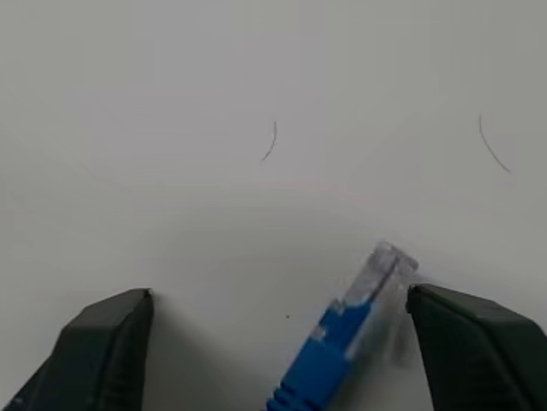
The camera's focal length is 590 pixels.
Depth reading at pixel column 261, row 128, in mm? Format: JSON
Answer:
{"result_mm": 116}
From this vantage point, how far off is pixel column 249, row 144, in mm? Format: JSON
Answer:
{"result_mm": 114}
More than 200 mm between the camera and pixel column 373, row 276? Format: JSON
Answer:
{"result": false}
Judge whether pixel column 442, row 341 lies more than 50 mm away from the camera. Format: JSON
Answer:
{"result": true}
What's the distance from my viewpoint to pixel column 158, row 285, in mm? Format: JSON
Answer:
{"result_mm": 102}
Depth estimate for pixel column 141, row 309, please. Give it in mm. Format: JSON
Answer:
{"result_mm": 84}
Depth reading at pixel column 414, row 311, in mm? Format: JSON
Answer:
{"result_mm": 90}
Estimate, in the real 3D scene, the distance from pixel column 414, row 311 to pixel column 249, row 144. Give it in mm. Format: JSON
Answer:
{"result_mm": 45}
